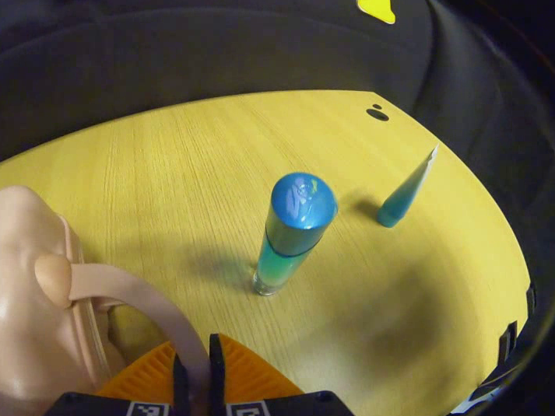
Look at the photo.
As seen in the photo, which lies farther from the camera: the surface at 372,352 or the surface at 360,145?
the surface at 360,145
Estimate the distance from the camera to the surface at 107,93. No need to be exact.
about 315 mm
Report the depth value at the surface at 5,152. No need to be exact.
about 263 mm
The surface at 239,307 vs the surface at 92,204, which is nearer the lens?
the surface at 239,307
Under 90 mm from the camera, the surface at 251,313?
no
Please estimate how far the surface at 251,313 lies from the surface at 5,152. No need to be exact.
about 575 mm
